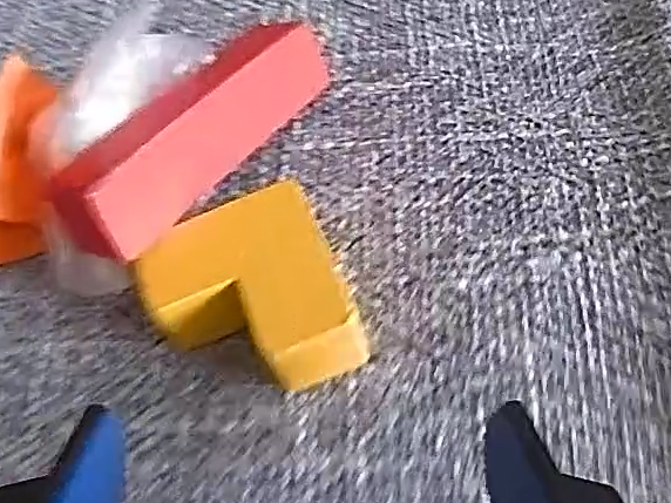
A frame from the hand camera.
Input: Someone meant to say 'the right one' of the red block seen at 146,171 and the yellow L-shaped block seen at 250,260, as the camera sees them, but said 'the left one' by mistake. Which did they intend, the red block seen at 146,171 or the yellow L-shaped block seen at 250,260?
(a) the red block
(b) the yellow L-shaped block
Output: b
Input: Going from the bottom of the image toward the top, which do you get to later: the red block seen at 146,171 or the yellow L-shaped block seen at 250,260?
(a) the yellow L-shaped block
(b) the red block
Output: b
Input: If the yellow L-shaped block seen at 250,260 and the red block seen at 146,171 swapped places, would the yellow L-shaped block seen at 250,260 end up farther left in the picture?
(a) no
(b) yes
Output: b
